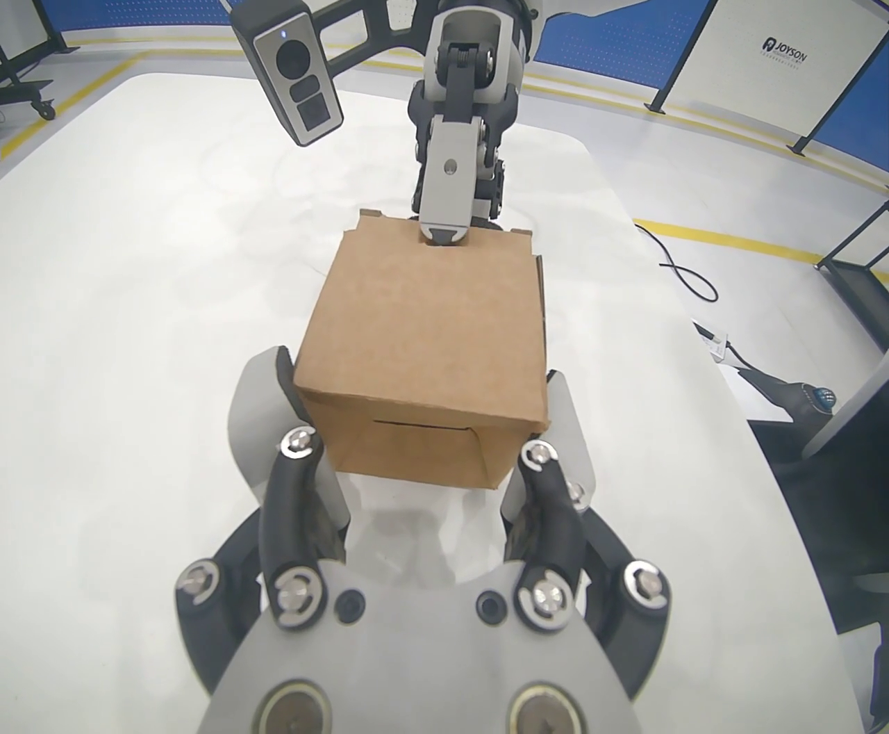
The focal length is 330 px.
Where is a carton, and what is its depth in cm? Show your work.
Pixel: (430, 335)
Endpoints: (305, 334), (546, 365)
Apparent span = √((546 - 305)² + (365 - 334)²) = 243 px
Physical span ≈ 7.8 cm
Distance from the camera = focal length × physical span / apparent span = 330 × 7.8 / 243 = 10.6 cm
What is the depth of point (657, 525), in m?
0.173
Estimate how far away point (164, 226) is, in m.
0.238
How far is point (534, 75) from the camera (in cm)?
238.2
